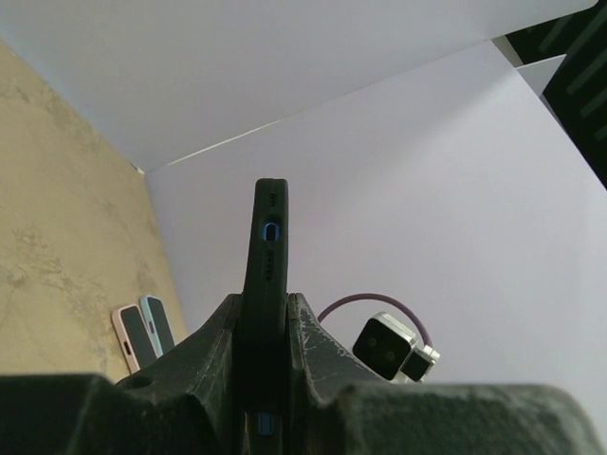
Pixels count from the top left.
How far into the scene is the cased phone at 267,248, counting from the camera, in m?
0.122 meters

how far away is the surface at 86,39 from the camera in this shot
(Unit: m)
0.590 meters

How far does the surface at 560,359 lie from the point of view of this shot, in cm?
79.0 centimeters

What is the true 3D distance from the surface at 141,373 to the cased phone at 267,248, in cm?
5.4 centimeters

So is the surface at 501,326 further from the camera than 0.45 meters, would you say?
Yep

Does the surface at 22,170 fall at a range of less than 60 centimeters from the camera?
Yep

